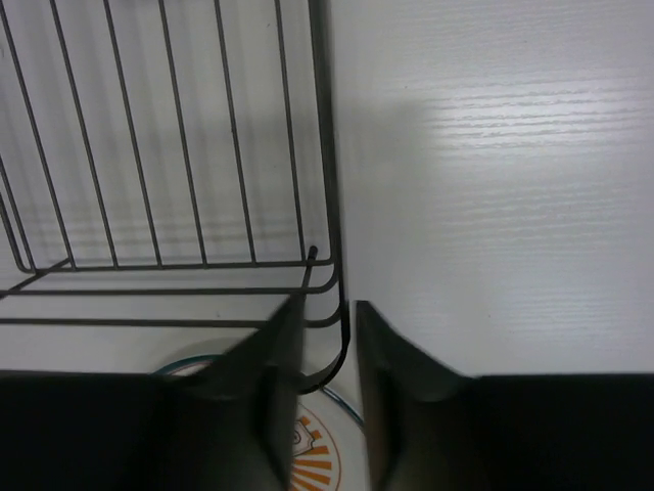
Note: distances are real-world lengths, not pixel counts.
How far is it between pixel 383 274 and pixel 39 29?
9.74 inches

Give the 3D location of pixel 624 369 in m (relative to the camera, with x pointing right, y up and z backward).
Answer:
(0.168, -0.069, -0.229)

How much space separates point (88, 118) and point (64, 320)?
0.475 ft

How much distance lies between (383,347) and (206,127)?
0.185m

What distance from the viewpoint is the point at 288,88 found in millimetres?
218

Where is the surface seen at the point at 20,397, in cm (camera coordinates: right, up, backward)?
(-2.6, -1.2, -3.3)

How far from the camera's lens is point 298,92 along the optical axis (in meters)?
0.217

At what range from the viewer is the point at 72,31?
23.0cm

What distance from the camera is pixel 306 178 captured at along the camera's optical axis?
230 mm

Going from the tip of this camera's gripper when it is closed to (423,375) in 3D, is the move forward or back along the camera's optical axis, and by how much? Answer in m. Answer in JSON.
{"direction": "back", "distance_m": 0.071}

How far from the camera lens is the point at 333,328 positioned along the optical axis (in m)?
0.254

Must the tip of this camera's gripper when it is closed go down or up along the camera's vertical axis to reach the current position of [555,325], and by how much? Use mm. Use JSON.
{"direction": "down", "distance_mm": 22}

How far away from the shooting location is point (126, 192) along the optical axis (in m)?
0.251

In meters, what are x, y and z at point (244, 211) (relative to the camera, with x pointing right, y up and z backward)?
(-0.053, 0.023, -0.239)

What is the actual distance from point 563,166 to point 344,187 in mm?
115

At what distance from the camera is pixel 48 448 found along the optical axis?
3.0 cm

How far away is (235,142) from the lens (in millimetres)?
228

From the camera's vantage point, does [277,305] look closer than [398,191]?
No

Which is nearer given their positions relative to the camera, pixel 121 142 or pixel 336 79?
pixel 336 79

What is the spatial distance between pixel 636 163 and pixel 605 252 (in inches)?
1.86

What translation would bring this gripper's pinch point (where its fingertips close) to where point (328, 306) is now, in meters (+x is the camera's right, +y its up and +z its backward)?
(-0.001, -0.013, -0.102)

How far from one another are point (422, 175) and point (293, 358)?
0.140 metres

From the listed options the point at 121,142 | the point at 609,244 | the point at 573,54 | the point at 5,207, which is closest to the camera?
the point at 573,54

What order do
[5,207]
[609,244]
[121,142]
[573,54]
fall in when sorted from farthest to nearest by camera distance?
1. [5,207]
2. [121,142]
3. [609,244]
4. [573,54]

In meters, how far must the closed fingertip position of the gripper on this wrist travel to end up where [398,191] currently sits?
0.101

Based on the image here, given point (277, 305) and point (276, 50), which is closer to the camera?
point (276, 50)

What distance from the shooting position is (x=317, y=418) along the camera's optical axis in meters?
0.272
